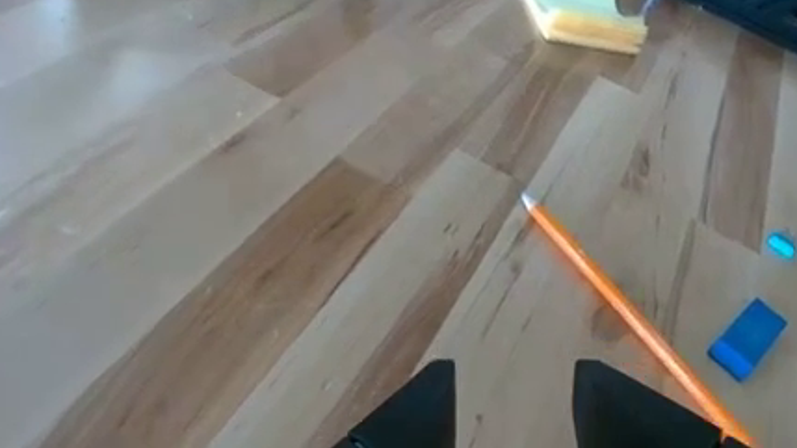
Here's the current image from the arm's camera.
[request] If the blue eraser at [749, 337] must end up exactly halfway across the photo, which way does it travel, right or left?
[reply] left
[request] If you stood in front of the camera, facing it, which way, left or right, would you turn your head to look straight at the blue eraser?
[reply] left
